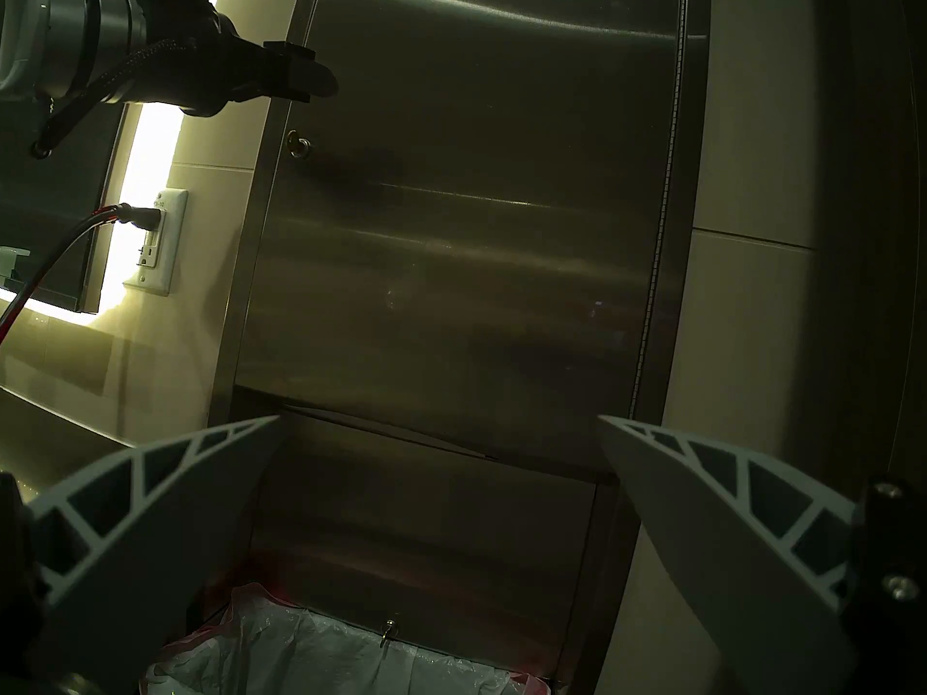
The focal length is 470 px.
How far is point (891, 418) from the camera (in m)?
0.324
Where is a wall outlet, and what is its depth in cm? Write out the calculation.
Position in the image: (154, 265)
Edge pixels: (145, 290), (172, 189)
Size in the image = √((172 - 145)² + (290 - 189)²) = 105 px
True size ≈ 11.9 cm
Depth = focal length · true size / size in the image = 470 · 11.9 / 105 = 53.3 cm
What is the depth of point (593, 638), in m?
0.412
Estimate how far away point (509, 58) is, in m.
0.442
